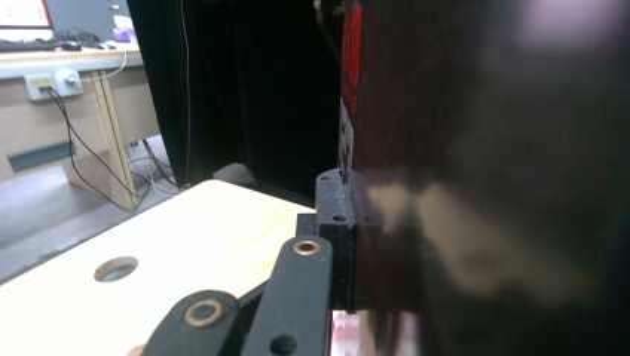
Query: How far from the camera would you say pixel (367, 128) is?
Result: 0.09 m or so.
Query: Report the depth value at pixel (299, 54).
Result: Somewhere near 1.33 m.
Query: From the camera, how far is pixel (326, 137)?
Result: Somewhere near 1.42 m.
